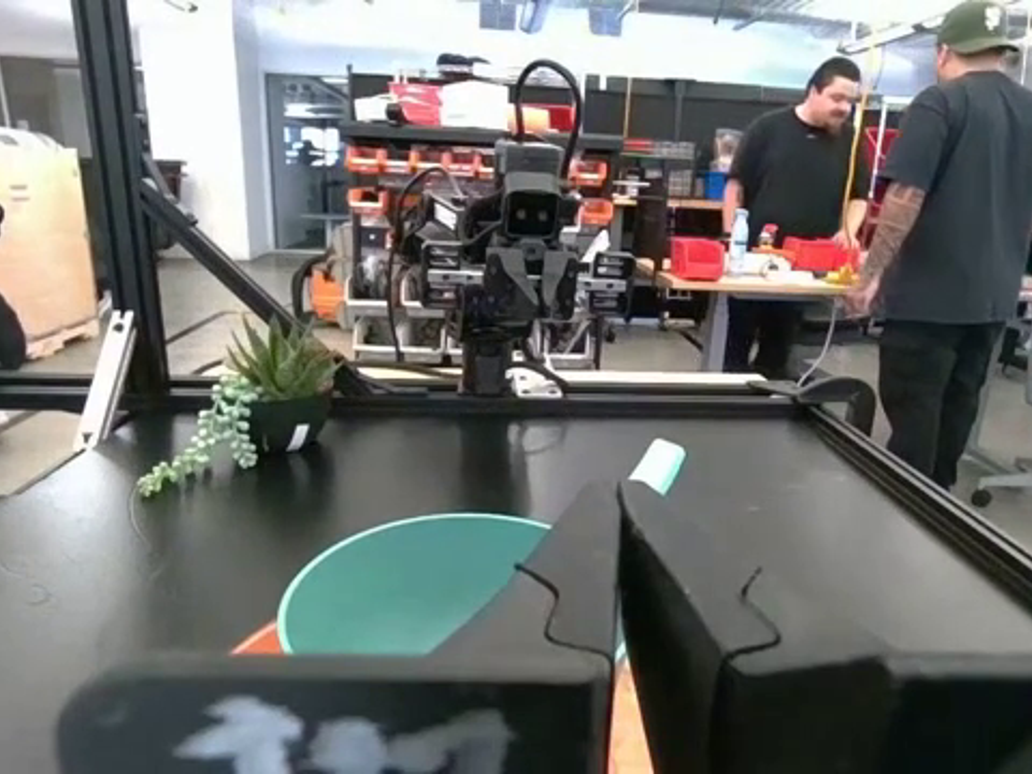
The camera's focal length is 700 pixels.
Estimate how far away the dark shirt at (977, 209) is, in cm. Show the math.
True span ~ 61.4 cm
Opposite edges: (977, 74), (977, 323)
Span in pixels = 323 - 74 = 249 px
Distance from the camera = focal length * true span / span in pixels = 700 * 61.4 / 249 = 172.6 cm
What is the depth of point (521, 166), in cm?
61.8
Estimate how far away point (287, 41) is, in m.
4.740
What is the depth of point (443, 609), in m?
0.365
